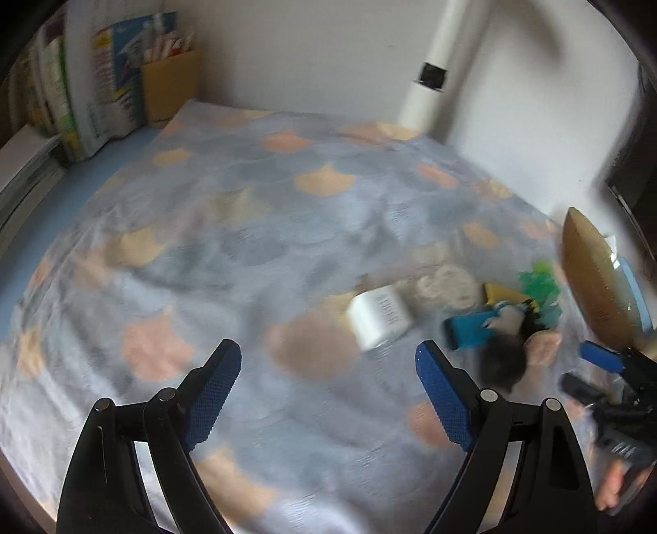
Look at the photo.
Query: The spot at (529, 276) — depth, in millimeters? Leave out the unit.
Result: 208
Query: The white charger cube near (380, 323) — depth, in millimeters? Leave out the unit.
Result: 139
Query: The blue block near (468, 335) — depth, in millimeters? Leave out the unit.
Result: 156
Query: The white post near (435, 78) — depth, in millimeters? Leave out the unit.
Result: 209
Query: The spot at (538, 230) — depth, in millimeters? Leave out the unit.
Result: 297
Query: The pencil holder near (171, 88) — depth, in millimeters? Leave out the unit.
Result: 254
